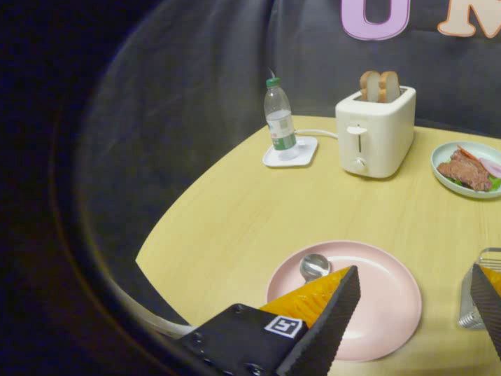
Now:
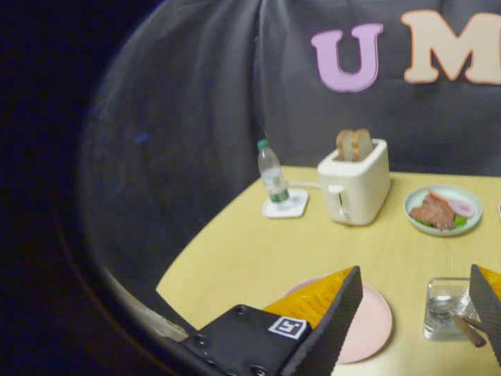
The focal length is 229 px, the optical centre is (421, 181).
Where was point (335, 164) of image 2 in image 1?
[358, 104]
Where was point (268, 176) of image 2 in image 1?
[274, 118]
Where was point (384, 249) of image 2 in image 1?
[407, 209]
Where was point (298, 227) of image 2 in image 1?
[304, 179]
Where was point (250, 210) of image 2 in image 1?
[250, 161]
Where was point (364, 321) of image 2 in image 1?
[381, 298]
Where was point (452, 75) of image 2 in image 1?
[490, 34]
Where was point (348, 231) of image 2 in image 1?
[364, 185]
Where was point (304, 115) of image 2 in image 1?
[320, 64]
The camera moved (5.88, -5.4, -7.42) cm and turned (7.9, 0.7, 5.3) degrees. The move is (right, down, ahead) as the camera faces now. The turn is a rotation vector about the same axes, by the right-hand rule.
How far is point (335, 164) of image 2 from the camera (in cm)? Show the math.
Match in image 1: (358, 104)
Lens distortion: too large to triangulate
Depth by eye: about 50.9 cm
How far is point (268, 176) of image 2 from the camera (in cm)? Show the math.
Match in image 1: (274, 118)
Lens distortion: too large to triangulate
Depth by eye: about 52.0 cm
